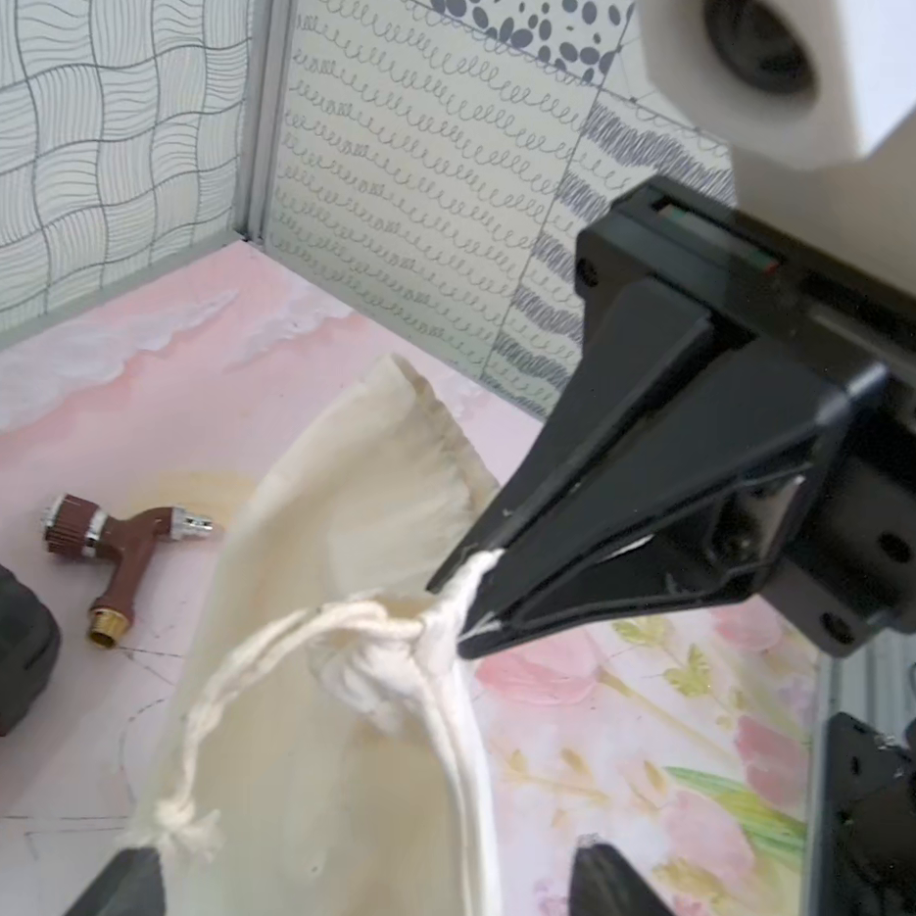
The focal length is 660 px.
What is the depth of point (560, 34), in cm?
57.5
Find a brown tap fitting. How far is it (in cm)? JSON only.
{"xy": [80, 531], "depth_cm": 43.3}
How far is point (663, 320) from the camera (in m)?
0.138
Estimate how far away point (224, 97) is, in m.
0.702
